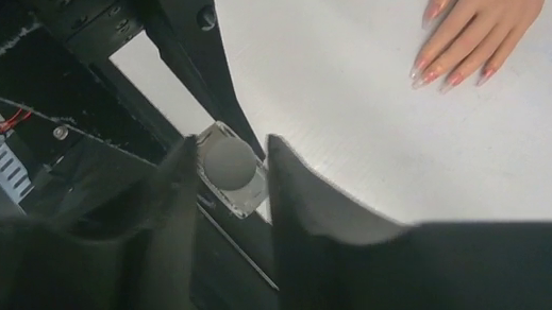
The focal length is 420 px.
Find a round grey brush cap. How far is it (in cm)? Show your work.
Position in the image: (229, 159)
Endpoints: (212, 146), (248, 182)
Size in pixels = sqrt((248 - 212)^2 + (182 - 146)^2) = 51 px
Actual size ≈ 1.9 cm
Distance = focal length * actual size / size in pixels = 420 * 1.9 / 51 = 15.6 cm
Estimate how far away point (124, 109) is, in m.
0.133
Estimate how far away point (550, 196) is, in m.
0.370
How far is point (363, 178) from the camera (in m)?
0.388
